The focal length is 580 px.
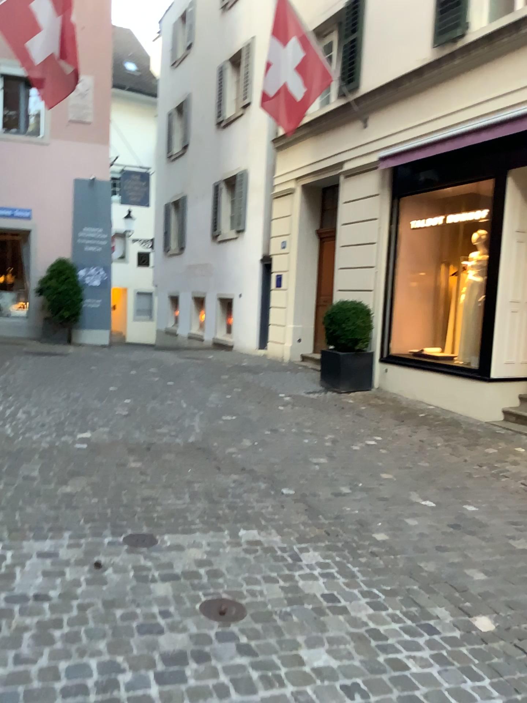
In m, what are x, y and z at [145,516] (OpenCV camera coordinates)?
(-0.70, 1.03, 3.48)

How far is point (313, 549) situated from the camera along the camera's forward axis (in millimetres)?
3289

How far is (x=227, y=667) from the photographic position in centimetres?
215

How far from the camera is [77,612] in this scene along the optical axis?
2381 mm

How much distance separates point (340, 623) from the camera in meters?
2.55

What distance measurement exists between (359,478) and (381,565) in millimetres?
1591

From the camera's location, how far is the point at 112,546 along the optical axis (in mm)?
3027

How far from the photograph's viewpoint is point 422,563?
10.8 feet

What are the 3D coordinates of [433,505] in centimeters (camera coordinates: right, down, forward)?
(126, 119, 430)

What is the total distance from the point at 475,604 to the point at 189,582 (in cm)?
142

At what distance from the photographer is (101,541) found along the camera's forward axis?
3076mm

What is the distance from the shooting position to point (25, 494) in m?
3.59

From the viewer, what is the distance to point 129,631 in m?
2.29

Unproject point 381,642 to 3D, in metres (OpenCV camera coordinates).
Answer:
(0.50, 1.25, 2.44)
